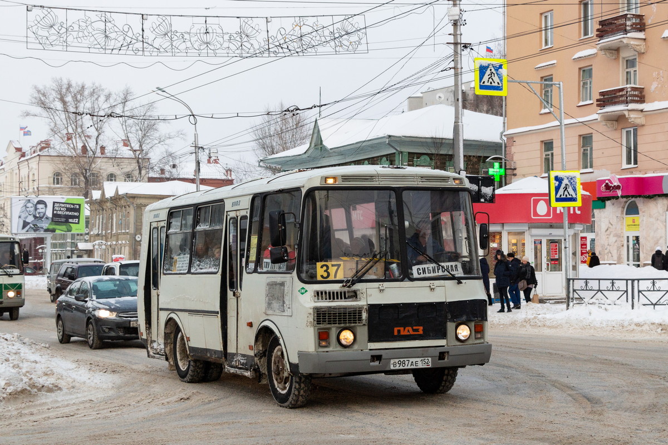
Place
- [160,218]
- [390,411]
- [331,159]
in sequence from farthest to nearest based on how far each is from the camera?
[331,159] > [160,218] > [390,411]

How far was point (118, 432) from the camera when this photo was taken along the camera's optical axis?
886 centimetres

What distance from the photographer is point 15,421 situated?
32.1 feet

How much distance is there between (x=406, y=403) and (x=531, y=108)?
35852 millimetres

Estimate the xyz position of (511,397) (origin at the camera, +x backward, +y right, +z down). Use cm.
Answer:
(-1031, 204, 202)

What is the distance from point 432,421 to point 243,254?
11.3 ft

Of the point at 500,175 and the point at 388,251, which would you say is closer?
the point at 388,251

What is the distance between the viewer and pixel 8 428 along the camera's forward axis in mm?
9336

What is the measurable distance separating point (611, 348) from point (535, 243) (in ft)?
49.7

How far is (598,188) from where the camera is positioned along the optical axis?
38.7m

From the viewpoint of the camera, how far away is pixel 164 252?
13.7 meters

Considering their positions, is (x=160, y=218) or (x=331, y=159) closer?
(x=160, y=218)

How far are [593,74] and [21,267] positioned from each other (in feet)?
84.9

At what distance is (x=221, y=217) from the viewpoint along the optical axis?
11781 mm

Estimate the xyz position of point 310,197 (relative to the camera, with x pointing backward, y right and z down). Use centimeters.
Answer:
(-973, -26, -28)

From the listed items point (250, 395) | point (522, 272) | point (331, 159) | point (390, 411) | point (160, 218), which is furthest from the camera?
point (331, 159)

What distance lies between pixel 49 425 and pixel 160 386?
3098 mm

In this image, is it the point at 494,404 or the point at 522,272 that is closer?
the point at 494,404

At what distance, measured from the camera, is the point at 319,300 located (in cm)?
945

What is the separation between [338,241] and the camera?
9.63 m

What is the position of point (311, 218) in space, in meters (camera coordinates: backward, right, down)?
(-9.68, -0.24, -0.05)

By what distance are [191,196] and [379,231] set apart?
4.18 metres

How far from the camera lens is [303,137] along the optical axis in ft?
236
